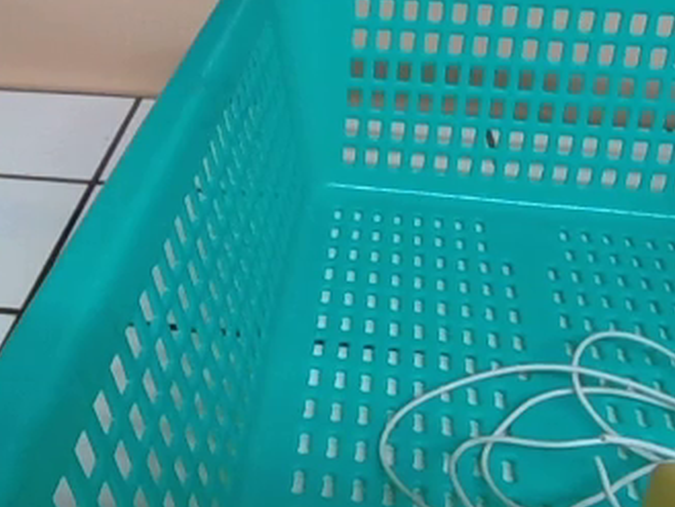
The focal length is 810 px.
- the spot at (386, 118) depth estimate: 37.5 cm
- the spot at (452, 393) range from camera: 28.4 cm
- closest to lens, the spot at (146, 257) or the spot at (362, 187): The spot at (146, 257)
